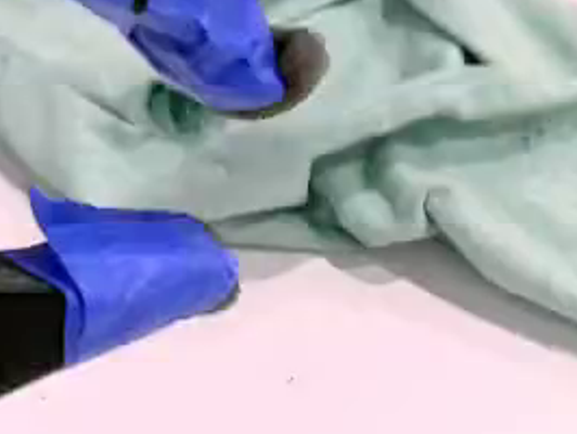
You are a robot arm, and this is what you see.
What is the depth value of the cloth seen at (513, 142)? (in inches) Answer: 9.4 inches.
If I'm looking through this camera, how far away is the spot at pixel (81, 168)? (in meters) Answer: 0.230 meters.
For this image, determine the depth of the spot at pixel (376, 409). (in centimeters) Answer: 21.0 centimeters.
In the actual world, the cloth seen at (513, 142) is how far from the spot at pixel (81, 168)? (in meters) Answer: 0.108 meters.
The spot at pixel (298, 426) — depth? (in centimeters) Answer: 20.5 centimeters.
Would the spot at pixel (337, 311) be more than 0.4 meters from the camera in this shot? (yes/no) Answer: No.
